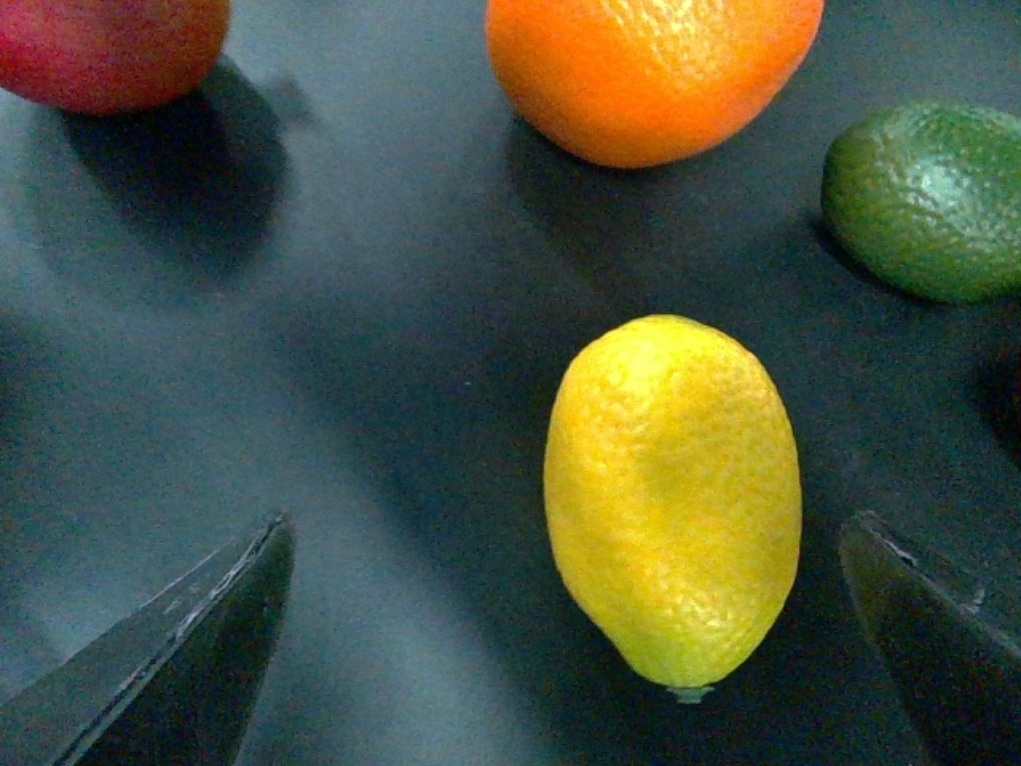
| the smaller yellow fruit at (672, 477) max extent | 80mm |
